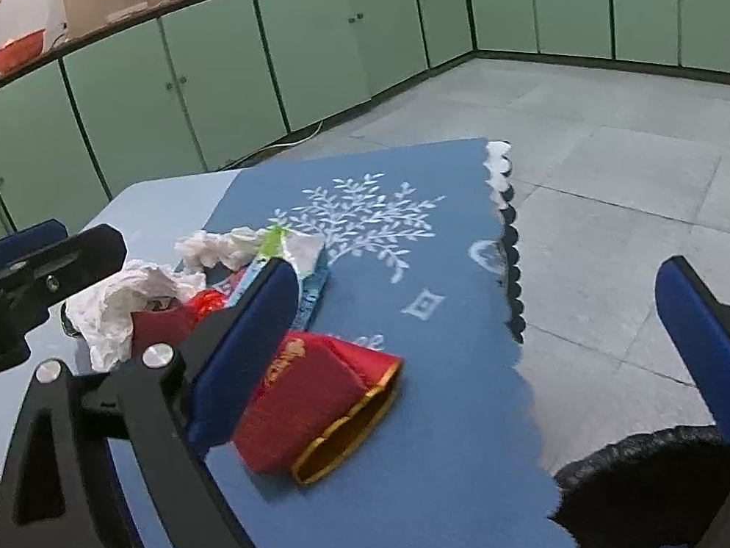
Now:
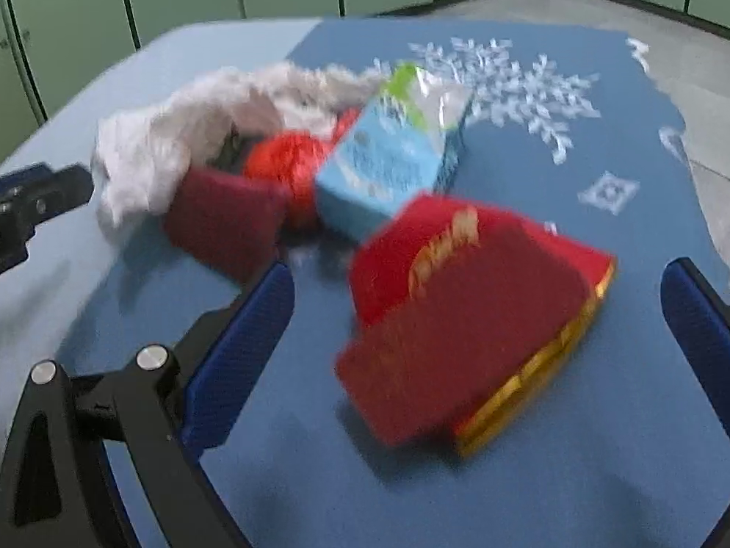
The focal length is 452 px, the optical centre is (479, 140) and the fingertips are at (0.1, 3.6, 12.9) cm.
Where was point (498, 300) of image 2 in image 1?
[307, 392]
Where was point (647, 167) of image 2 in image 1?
[455, 280]
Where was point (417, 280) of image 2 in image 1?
[269, 381]
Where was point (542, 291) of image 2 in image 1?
[329, 386]
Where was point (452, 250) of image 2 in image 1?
[288, 363]
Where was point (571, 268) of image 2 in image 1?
[354, 372]
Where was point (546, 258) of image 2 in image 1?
[338, 367]
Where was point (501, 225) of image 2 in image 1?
[314, 347]
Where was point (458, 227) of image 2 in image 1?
[290, 350]
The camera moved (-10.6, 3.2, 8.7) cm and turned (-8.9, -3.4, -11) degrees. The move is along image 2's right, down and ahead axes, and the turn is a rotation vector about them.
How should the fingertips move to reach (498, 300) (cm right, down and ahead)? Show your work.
Same point in image 1: (307, 392)
Lens distortion: too large to triangulate
Depth ≈ 13.4 cm
Right of the camera ≈ 0.6 cm
Down from the camera ≈ 5.0 cm
From the fingertips = (right, down, depth) - fingertips = (0.6, 5.0, 13.4) - (0.1, 3.6, 12.9) = (0.5, 1.4, 0.5) cm
Between the fingers? maybe
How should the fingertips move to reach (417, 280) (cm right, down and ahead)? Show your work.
Same point in image 1: (269, 381)
Lens distortion: too large to triangulate
Depth ≈ 14.8 cm
Right of the camera ≈ -2.1 cm
Down from the camera ≈ 4.8 cm
From the fingertips = (right, down, depth) - fingertips = (-2.1, 4.8, 14.8) - (0.1, 3.6, 12.9) = (-2.2, 1.2, 1.9) cm
Between the fingers? no
